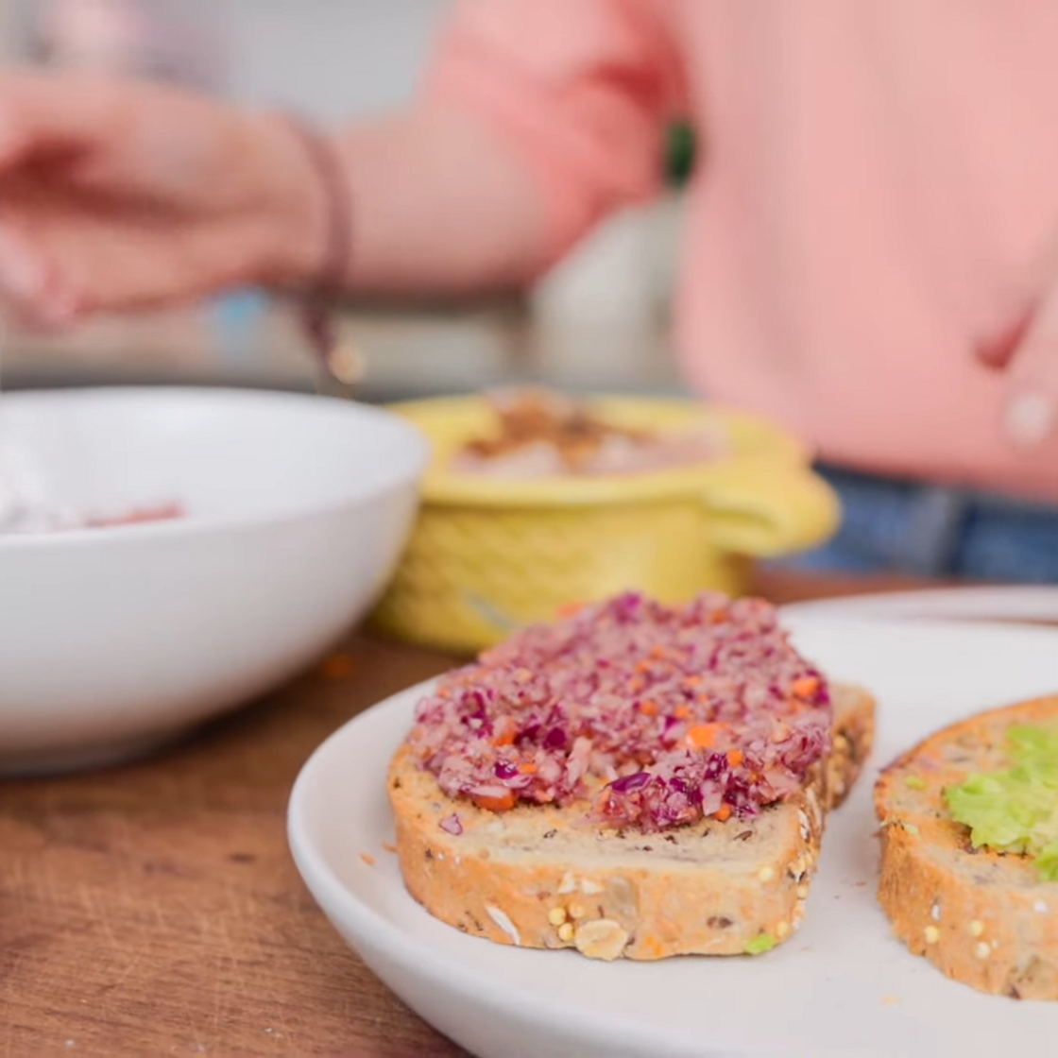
### What's the depth to the yellow ceramic pot?
59.5 cm

### What's the depth to the shredded red cabbage near (635, 713)?
46.6 cm

### What's the depth to the beaded bracelet?
76.3 cm

### What's the depth to pixel (953, 303)?
73.7 cm

### What's the depth to pixel (967, 117)?
71.7 cm

### What's the depth to pixel (793, 507)?
58.3 cm

